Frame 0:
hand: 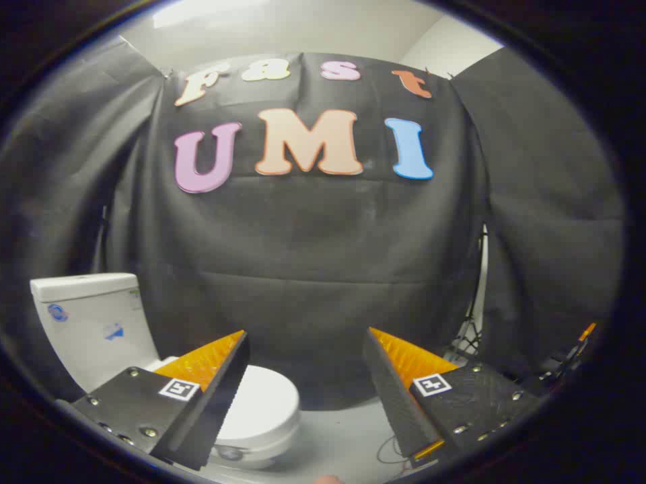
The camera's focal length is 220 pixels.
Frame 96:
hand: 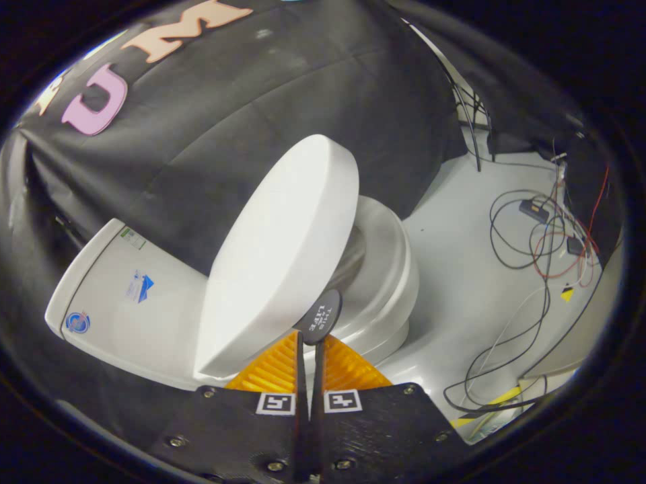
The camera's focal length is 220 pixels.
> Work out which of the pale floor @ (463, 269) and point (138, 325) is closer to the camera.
point (138, 325)
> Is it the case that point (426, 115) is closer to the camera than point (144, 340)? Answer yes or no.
No.
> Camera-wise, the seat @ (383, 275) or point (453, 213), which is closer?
seat @ (383, 275)
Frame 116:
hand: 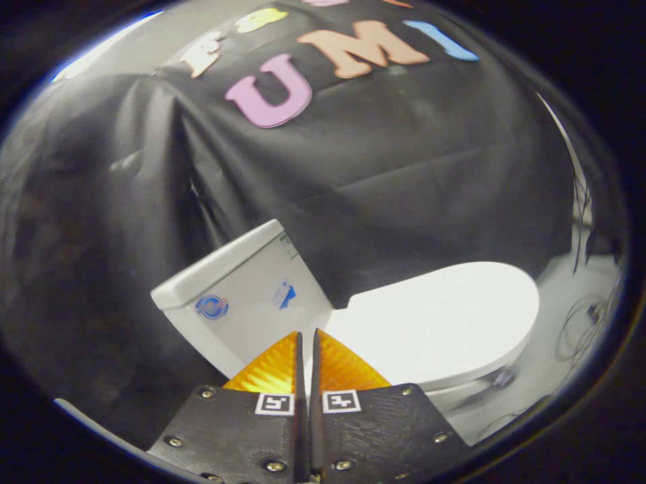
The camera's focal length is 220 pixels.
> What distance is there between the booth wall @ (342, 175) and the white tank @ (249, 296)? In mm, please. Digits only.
487
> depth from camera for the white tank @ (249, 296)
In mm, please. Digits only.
312
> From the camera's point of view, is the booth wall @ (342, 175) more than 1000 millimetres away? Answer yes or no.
No.
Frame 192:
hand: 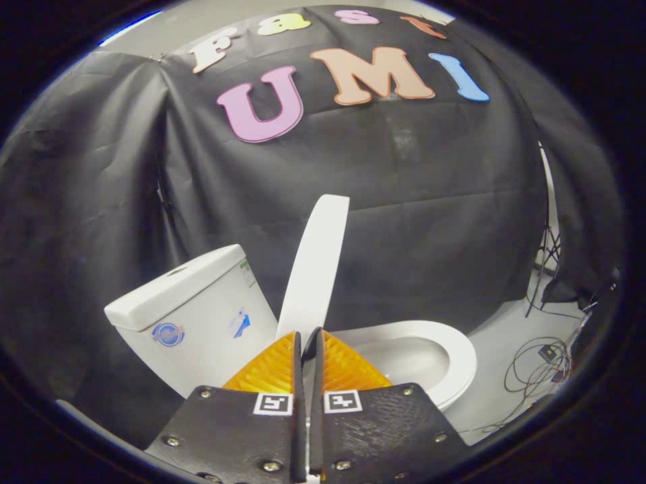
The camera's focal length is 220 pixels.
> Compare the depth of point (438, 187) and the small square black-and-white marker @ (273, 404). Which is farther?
point (438, 187)
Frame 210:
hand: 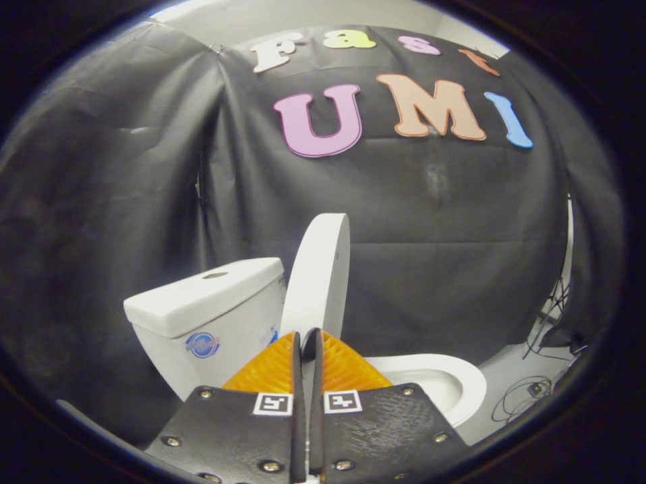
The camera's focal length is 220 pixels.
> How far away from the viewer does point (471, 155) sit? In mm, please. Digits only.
521
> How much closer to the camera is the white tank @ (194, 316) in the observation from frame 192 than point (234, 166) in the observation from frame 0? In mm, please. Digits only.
394
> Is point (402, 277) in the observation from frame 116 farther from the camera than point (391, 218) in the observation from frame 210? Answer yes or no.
Yes.
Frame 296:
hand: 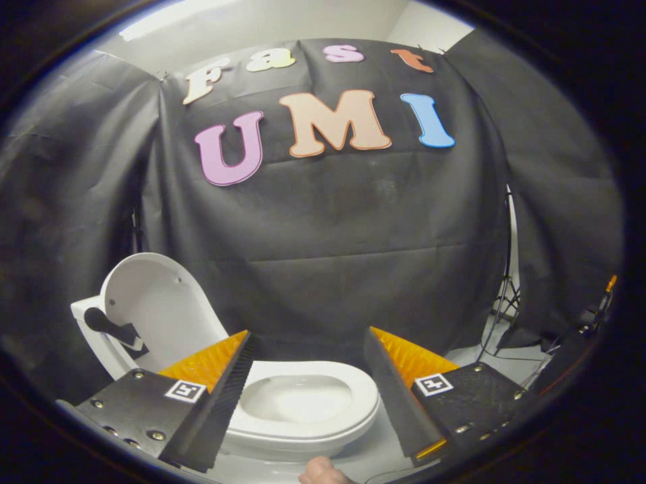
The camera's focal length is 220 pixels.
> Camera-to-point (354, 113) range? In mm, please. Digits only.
614
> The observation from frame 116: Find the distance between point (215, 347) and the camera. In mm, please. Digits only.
245
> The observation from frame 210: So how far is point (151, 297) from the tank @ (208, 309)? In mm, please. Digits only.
81
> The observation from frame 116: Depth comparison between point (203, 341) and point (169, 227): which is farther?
point (169, 227)
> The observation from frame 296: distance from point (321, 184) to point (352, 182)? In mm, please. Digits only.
94
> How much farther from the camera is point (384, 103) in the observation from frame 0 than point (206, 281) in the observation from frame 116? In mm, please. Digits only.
394
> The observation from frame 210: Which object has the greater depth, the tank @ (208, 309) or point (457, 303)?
point (457, 303)
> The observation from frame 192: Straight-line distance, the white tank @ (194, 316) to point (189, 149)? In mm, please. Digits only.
673
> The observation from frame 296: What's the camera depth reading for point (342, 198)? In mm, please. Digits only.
665
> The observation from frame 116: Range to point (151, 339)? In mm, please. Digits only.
417
